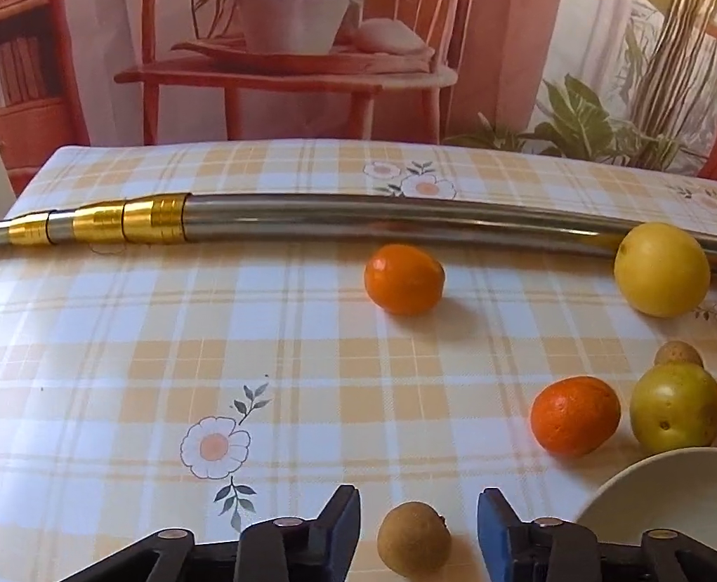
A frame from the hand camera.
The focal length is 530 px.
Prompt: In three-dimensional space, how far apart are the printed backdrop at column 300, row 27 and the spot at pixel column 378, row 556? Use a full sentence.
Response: As the crow flies, the printed backdrop at column 300, row 27 to the spot at pixel column 378, row 556 is 61.8cm.

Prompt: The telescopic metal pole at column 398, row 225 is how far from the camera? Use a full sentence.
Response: Seen from the camera, the telescopic metal pole at column 398, row 225 lies at a depth of 30.0cm.

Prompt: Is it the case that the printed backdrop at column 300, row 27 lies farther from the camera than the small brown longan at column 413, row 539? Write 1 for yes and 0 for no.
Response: 1

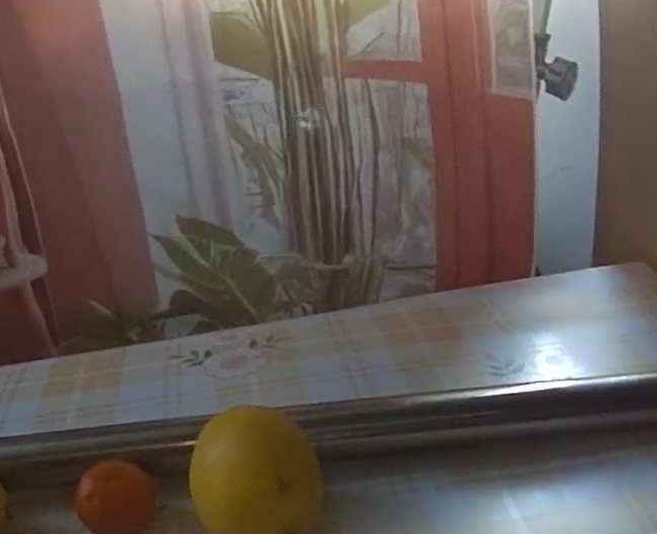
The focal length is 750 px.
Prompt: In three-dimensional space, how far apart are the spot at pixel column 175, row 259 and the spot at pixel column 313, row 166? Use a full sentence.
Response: As the crow flies, the spot at pixel column 175, row 259 to the spot at pixel column 313, row 166 is 16.8cm.

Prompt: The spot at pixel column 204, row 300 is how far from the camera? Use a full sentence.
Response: Seen from the camera, the spot at pixel column 204, row 300 lies at a depth of 76.2cm.

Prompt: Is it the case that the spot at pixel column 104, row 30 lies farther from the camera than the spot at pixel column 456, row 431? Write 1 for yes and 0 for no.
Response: 1

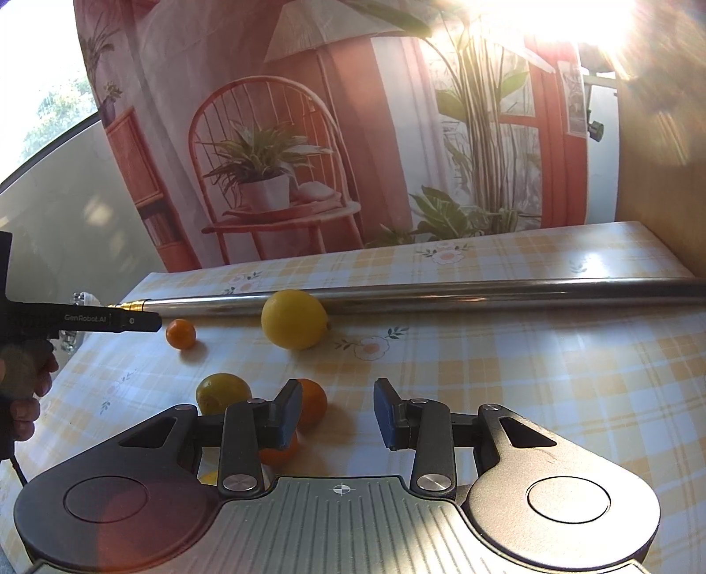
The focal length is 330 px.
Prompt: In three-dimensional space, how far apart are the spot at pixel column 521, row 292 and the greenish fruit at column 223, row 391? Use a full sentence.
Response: As the crow flies, the spot at pixel column 521, row 292 to the greenish fruit at column 223, row 391 is 25.8cm.

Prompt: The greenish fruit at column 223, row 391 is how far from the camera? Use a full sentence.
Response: Seen from the camera, the greenish fruit at column 223, row 391 lies at a depth of 23.3cm.

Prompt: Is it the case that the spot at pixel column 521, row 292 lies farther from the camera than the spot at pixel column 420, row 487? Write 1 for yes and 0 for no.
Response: 1

